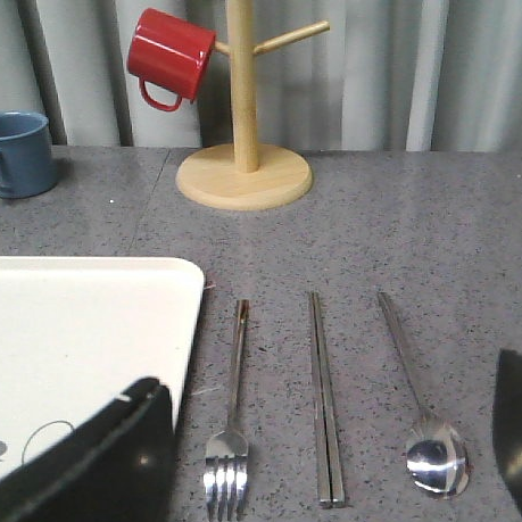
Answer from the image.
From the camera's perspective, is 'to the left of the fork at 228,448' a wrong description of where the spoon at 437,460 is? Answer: Yes
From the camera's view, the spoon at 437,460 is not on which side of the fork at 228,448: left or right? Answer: Left
